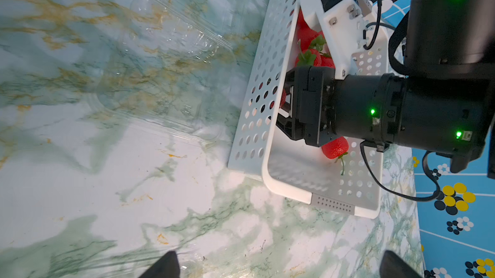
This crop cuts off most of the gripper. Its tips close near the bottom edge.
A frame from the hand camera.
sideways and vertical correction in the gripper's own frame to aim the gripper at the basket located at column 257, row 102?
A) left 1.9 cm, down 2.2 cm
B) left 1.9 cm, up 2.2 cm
B
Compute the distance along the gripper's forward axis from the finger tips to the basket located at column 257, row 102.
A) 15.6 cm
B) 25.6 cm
A
